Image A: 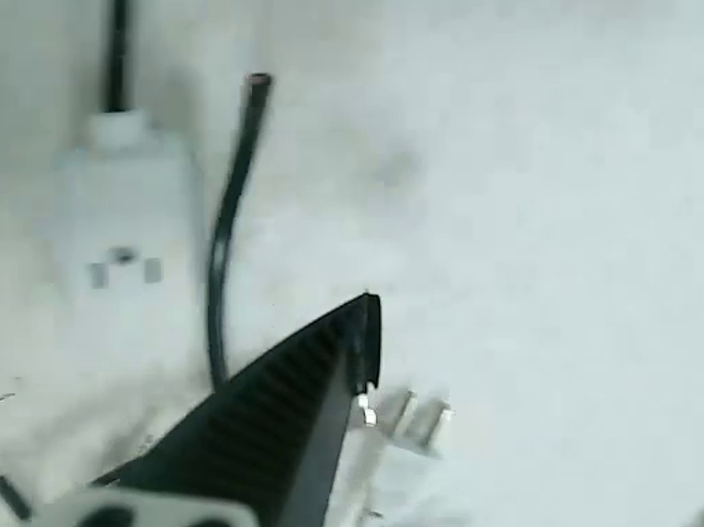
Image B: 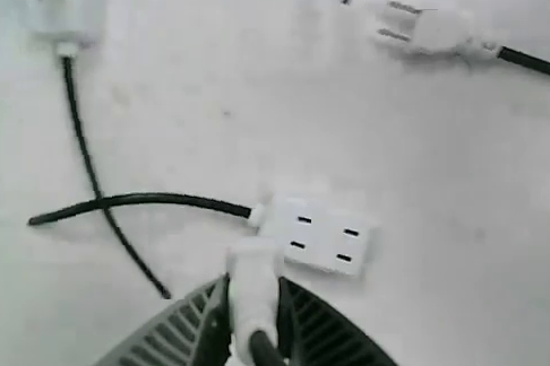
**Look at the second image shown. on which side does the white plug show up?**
right

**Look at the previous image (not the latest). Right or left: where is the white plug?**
left

